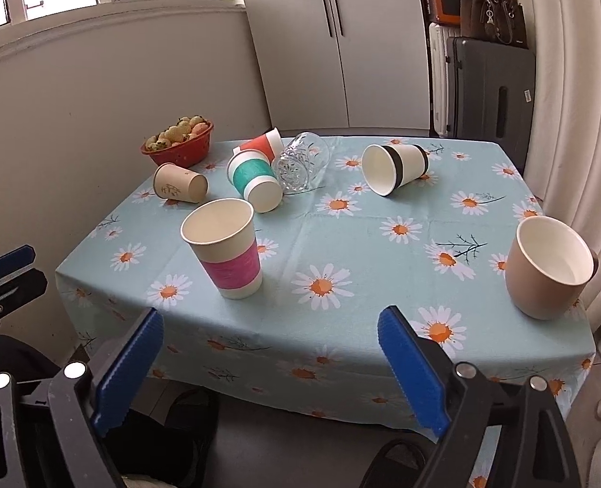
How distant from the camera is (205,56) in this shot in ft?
3.623

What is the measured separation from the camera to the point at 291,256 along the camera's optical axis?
358 mm

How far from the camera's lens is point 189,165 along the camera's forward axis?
0.621 meters

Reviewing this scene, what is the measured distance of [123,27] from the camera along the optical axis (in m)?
0.650

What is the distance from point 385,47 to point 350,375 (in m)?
1.622

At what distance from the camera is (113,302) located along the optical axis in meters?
0.347

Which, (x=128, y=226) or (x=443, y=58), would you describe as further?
(x=443, y=58)

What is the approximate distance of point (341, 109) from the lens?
161.4 cm

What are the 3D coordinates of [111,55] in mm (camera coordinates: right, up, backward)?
(-587, 604, -645)

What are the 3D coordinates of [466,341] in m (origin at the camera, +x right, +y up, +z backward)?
(0.156, -0.091, -0.231)

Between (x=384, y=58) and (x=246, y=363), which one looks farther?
(x=384, y=58)

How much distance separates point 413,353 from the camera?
0.285ft

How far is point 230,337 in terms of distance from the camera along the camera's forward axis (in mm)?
291

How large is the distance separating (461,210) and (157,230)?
472mm

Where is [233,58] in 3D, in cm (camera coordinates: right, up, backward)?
(-33.4, 99.9, -131.7)

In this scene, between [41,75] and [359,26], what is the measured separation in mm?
1483

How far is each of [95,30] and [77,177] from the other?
1.587 ft

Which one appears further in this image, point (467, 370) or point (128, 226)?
point (128, 226)

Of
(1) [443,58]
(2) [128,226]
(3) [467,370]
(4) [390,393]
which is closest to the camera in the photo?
(3) [467,370]

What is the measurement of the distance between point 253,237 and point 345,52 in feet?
5.059

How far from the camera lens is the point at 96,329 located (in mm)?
420

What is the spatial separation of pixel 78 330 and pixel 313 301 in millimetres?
459

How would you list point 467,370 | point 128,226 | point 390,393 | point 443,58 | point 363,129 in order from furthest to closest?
1. point 363,129
2. point 443,58
3. point 128,226
4. point 390,393
5. point 467,370
